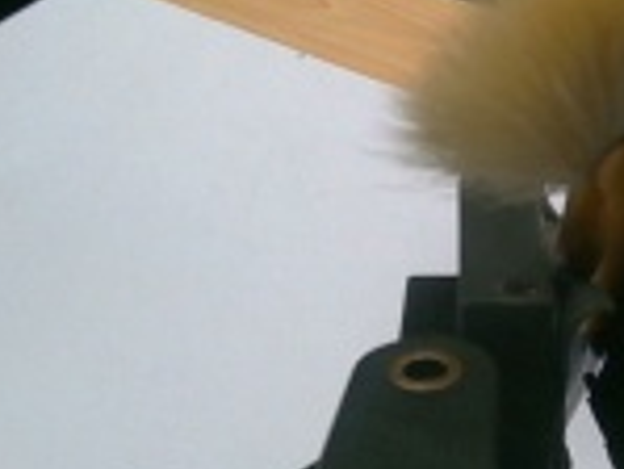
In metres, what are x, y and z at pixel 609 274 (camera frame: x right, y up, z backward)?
(0.030, -0.004, -0.088)

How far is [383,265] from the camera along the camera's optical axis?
1.127 ft

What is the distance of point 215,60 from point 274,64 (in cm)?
3.4

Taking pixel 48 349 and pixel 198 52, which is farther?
pixel 198 52

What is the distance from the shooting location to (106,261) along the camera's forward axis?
1.273 feet

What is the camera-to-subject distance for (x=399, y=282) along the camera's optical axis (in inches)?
13.21

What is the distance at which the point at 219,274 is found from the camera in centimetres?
36.4

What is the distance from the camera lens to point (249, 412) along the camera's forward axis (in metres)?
0.314

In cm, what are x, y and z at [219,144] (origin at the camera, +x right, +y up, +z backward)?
(-3.9, 4.1, -42.5)

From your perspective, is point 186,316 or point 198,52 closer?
point 186,316

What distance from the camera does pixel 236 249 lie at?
372 mm

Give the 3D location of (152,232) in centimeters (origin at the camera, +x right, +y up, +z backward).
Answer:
(-6.3, 0.1, -39.3)

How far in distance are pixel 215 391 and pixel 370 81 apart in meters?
0.176

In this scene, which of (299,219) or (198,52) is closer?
(299,219)

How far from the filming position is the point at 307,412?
12.09 inches

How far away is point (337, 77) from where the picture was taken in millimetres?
439

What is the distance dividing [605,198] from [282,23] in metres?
0.461

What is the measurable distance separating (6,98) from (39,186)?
8.7cm

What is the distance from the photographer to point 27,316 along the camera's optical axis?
0.378 metres

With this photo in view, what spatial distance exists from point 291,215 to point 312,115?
0.213 feet

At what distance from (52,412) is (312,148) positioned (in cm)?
14.8
